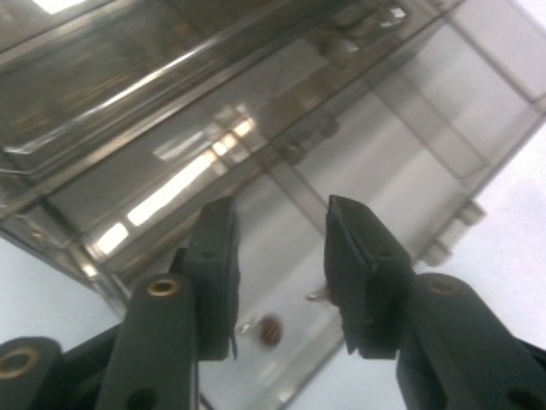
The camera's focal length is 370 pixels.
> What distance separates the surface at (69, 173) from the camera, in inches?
About 2.8in.
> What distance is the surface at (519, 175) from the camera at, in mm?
Approximately 230mm.
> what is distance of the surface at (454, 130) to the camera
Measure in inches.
Depth: 9.1in.
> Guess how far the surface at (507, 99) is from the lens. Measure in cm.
25.1cm from the camera.
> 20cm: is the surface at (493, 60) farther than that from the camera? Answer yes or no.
yes
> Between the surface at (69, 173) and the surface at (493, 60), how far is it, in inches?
That's roughly 11.2in.
